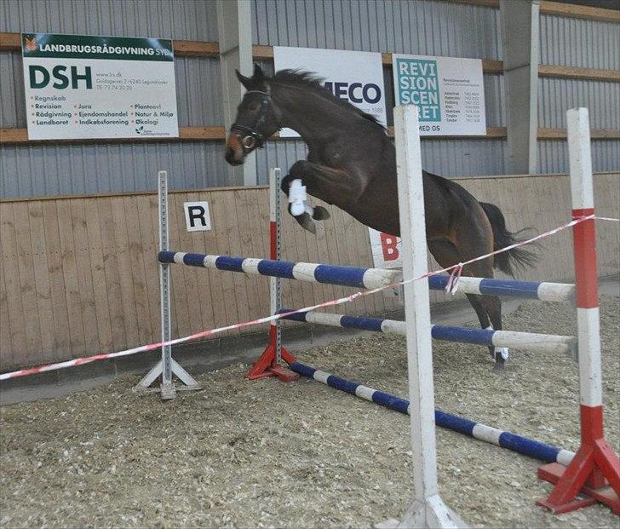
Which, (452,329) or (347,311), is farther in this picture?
(347,311)

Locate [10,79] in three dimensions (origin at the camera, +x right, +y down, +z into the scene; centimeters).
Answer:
(-216, -133, 439)

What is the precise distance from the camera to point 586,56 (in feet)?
23.6

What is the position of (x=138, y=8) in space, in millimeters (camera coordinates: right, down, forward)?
(-1344, -2001, 4777)

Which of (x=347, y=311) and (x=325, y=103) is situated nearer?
(x=325, y=103)

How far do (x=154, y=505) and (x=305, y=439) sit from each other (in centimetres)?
79

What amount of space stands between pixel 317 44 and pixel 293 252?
196cm

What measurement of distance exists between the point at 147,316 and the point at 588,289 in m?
3.26

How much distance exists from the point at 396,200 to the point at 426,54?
10.2ft

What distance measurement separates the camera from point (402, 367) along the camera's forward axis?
13.8 feet

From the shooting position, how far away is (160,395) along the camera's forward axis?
12.3 ft

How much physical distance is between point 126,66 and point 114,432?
114 inches

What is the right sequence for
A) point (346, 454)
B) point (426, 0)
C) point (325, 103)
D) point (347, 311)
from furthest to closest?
1. point (426, 0)
2. point (347, 311)
3. point (325, 103)
4. point (346, 454)

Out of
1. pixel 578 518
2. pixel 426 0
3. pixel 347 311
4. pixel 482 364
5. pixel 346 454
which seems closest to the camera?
pixel 578 518

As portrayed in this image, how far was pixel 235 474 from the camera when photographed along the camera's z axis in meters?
2.36

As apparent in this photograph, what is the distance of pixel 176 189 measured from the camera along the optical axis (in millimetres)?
4707

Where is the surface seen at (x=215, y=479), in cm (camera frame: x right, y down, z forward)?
(-36, 82, 233)

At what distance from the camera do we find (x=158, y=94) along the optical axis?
15.8 feet

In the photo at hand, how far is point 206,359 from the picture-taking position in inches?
179

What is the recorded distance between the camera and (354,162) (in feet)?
11.3

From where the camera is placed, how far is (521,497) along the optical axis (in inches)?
81.1

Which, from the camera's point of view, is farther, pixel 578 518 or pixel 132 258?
pixel 132 258

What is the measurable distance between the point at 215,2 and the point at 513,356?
3632 mm
